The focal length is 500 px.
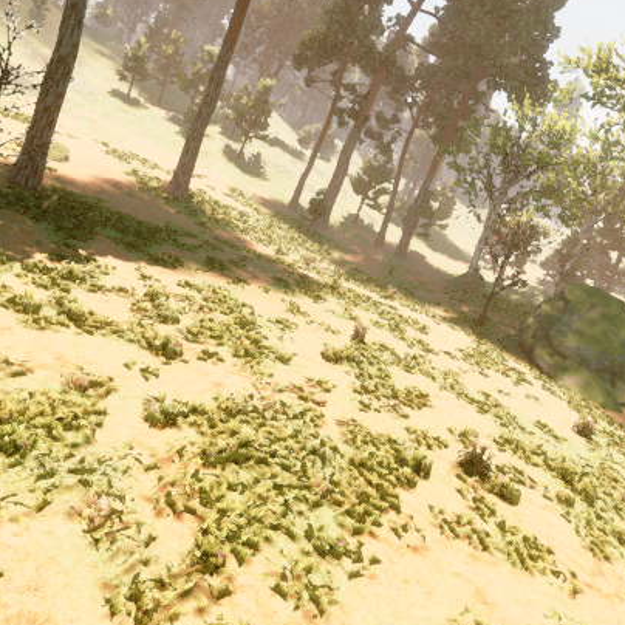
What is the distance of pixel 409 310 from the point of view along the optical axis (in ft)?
84.6

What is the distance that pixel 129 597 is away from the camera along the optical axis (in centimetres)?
583

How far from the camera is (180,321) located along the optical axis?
43.3ft

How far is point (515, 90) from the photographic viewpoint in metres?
35.9

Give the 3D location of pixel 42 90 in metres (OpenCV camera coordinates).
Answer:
(-11.12, -9.19, 19.59)

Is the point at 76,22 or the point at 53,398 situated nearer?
the point at 53,398

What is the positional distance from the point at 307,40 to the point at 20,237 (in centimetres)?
3161

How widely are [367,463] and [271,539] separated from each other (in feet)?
9.95

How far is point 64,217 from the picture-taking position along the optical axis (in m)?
18.1

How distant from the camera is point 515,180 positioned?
3470 cm

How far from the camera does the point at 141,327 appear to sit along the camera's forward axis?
12.0 metres

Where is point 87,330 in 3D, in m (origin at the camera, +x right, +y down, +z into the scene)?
(-4.80, 0.32, 10.78)

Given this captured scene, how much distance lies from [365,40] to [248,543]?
127 ft

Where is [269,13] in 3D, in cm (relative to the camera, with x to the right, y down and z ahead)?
(-540, -3805, 5868)

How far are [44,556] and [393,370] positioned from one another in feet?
37.9

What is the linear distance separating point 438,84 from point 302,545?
144 feet

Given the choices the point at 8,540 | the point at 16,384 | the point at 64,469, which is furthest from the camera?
the point at 16,384

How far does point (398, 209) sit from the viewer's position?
63606mm

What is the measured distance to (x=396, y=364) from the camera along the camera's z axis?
54.5 feet

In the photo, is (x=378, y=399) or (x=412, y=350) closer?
(x=378, y=399)

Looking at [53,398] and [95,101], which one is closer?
[53,398]

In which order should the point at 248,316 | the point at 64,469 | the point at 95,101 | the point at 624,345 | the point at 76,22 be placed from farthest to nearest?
the point at 95,101
the point at 624,345
the point at 76,22
the point at 248,316
the point at 64,469

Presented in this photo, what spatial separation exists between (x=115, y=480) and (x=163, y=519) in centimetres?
89
